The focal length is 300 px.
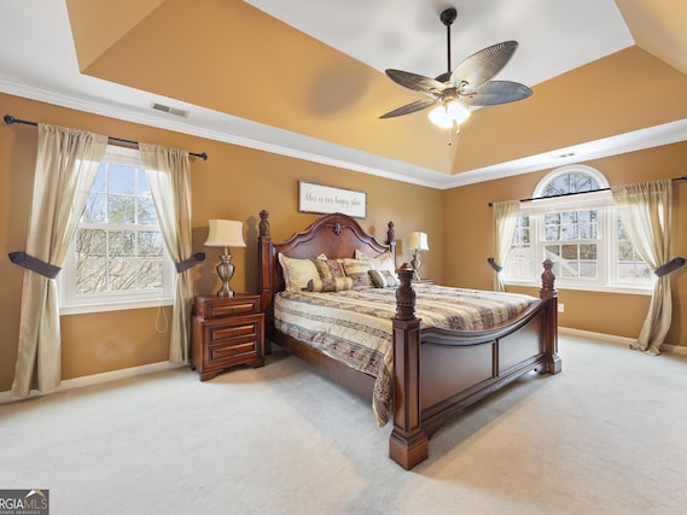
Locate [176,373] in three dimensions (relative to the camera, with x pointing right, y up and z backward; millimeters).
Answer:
(-1678, -1179, -3172)

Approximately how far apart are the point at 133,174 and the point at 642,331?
6141mm

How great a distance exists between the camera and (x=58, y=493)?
160cm

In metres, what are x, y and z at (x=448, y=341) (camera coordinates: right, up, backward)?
(0.71, -0.57, -2.00)

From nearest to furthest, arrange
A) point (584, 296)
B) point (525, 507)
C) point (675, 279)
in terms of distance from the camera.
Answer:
point (525, 507)
point (675, 279)
point (584, 296)

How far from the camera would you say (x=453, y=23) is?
8.53ft

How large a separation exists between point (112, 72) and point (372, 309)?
9.27ft

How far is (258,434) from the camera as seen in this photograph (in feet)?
6.76

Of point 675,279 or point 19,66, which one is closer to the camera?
point 19,66

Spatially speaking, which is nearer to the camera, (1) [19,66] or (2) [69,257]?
(1) [19,66]

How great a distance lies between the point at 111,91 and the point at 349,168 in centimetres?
286

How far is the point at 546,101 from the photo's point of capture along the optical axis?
11.9ft

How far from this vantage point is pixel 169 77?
9.01ft

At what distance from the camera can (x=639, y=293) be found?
12.3 ft

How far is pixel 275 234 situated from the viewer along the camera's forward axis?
4.03 meters

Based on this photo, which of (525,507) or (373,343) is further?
(373,343)

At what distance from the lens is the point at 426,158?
471 cm

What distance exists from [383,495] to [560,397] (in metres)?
1.89

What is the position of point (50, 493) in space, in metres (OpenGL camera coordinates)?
(-1.46, -1.19, -1.60)

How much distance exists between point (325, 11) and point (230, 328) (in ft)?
9.84

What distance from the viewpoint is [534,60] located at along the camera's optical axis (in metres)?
3.10

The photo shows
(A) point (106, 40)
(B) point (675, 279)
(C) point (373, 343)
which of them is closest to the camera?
(C) point (373, 343)

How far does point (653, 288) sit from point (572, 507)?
141 inches
